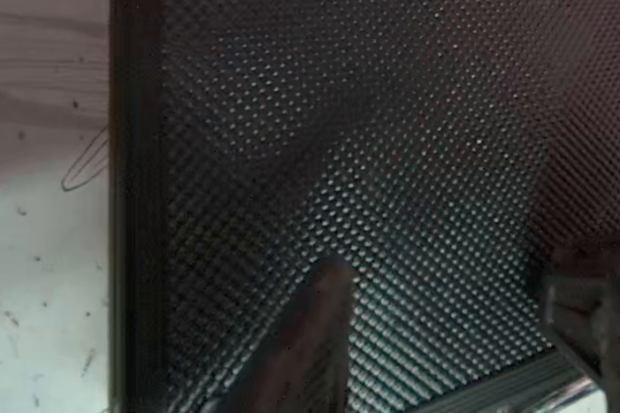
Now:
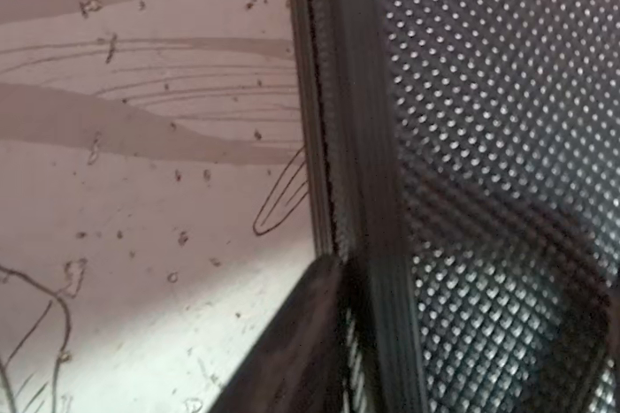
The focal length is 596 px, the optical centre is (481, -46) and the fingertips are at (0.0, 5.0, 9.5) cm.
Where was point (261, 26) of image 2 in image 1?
[87, 9]
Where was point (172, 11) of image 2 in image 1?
out of view
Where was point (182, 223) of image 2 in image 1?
out of view
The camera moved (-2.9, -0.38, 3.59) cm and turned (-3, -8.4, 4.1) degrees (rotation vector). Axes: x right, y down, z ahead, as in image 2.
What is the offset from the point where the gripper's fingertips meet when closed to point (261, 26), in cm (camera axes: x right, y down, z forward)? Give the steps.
In image 1: (87, 9)
Lens distortion: small
Corrected for the turn = (87, 9) rotated by (3, 8.4, -4.1) degrees = (207, -3)
Parallax in x = 207 - 261 = -54 px
Pixels from centre = 207 - 481 = -274 px
Depth = (focal length × move right - pixels from centre × move ahead) / parallax = (596 × (-2.9) - (-274) × 3.59) / (-54) = (-1728.4 - (-983.66)) / (-54) = -744.74 / (-54) = 13.8 cm
Right of the camera = (x - centre x) × depth / focal length = (261 - 481) × 13.8 / 596 = -5.1 cm
Down from the camera = (y - centre y) × depth / focal length = (26 - (-46)) × 13.8 / 596 = 1.7 cm
From the fingertips = (right, down, depth) - fingertips = (-5.1, 1.7, 13.8) - (0.0, 5.0, 9.5) = (-5.1, -3.3, 4.3) cm
Between the fingers? no
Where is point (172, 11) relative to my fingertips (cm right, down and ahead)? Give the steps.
In image 1: out of view, so can't triangulate
Depth by eye ≈ 13.3 cm
Right of the camera = (x - centre x) × depth / focal length = (172 - 481) × 13.3 / 596 = -6.9 cm
Down from the camera = (y - centre y) × depth / focal length = (11 - (-46)) × 13.3 / 596 = 1.3 cm
From the fingertips = (right, down, depth) - fingertips = (-6.9, 1.3, 13.3) - (0.0, 5.0, 9.5) = (-6.9, -3.7, 3.8) cm
Between the fingers? no
